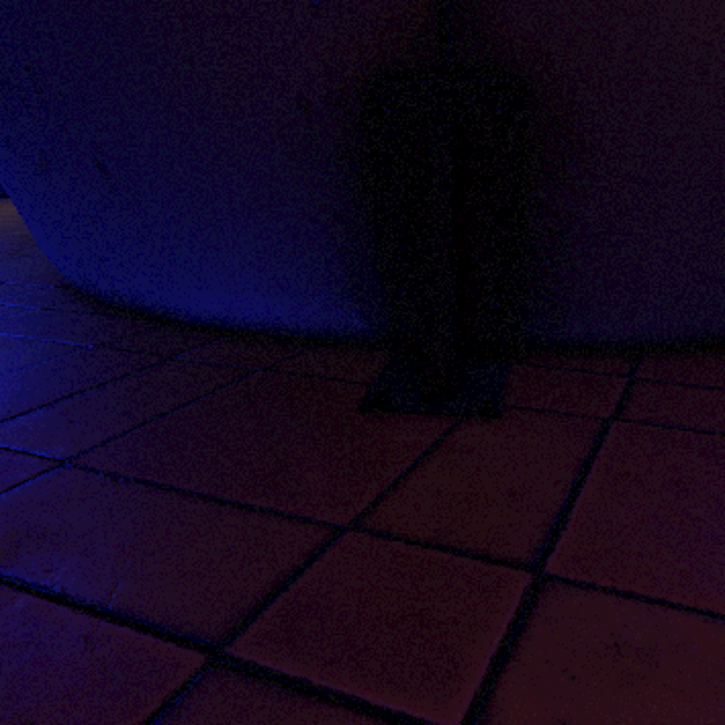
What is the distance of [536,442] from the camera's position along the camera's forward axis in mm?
1837

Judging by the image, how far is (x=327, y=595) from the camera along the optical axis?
1.21 meters

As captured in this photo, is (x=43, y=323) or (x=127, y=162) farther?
(x=43, y=323)

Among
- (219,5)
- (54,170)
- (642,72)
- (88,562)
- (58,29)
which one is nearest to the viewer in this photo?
(88,562)

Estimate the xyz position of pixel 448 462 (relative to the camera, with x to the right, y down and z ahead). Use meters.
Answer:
(0.24, 0.28, 1.74)

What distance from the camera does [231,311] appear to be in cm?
312

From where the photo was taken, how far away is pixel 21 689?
103 cm

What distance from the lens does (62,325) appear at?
341cm

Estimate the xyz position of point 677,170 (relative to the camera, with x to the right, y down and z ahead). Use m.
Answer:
(1.07, -0.63, 2.24)

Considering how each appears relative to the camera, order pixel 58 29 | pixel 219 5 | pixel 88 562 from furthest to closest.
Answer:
pixel 58 29, pixel 219 5, pixel 88 562

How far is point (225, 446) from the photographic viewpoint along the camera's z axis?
6.29ft

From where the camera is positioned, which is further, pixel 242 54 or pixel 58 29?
pixel 58 29

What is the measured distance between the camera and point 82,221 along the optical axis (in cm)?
337

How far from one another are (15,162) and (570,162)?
269cm

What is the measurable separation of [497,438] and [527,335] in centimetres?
93

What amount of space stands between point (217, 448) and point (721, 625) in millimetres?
1372

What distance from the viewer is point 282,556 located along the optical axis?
135 centimetres

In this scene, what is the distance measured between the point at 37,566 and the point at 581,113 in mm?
2005

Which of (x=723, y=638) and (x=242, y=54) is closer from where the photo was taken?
(x=723, y=638)

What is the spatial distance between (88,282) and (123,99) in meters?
1.38

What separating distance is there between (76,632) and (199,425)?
96 centimetres

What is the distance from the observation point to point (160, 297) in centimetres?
334

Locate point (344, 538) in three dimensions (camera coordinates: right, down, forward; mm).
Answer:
(-37, 394, 1405)
